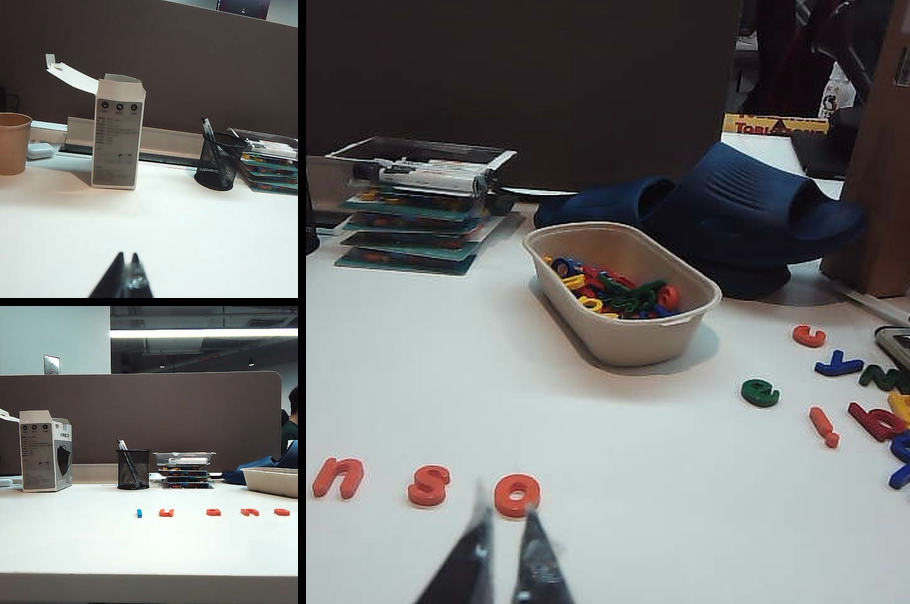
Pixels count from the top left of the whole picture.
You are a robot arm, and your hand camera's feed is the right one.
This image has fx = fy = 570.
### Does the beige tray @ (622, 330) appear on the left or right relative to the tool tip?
right

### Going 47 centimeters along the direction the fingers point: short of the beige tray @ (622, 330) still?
no

